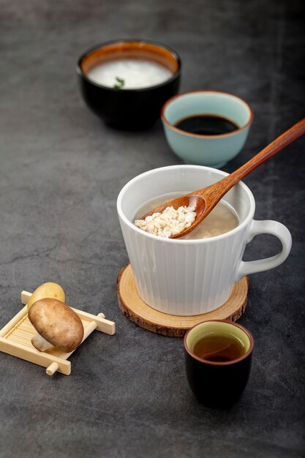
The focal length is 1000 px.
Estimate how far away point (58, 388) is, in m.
0.692
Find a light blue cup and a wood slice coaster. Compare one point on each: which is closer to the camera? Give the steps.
Light blue cup: pixel (202, 143), depth ≈ 85.7 cm
Wood slice coaster: pixel (172, 321), depth ≈ 72.5 cm
Depths: 72.5 < 85.7
Answer: wood slice coaster
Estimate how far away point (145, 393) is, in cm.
68.9
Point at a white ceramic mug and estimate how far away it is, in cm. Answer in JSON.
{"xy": [191, 259], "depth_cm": 69.0}
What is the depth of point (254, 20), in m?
1.159
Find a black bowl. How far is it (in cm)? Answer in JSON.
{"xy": [129, 99], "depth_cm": 90.8}
